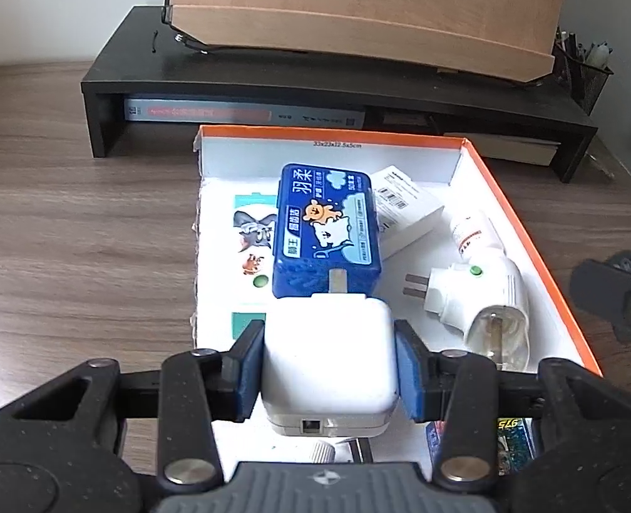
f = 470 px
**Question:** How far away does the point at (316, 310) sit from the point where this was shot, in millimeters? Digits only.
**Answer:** 140

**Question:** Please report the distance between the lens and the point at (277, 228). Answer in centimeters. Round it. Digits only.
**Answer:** 26

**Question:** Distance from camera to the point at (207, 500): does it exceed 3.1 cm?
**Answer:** yes

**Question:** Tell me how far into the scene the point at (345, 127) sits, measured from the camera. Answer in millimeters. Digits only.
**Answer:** 452

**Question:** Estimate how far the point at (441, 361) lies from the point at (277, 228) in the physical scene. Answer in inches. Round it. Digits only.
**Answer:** 7

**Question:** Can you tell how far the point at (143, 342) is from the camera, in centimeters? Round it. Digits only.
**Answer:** 27

